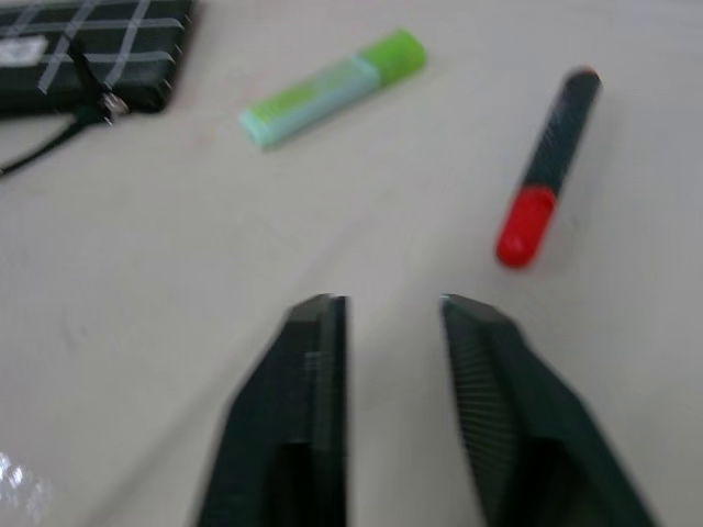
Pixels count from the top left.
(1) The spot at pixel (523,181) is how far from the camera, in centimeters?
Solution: 17.3 cm
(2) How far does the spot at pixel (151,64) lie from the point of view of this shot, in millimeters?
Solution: 253 mm
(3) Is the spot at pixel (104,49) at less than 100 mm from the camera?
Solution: no
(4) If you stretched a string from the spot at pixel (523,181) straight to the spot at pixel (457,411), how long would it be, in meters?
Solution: 0.117 m
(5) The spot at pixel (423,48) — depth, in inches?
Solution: 9.4 in
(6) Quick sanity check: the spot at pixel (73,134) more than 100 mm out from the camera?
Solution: yes
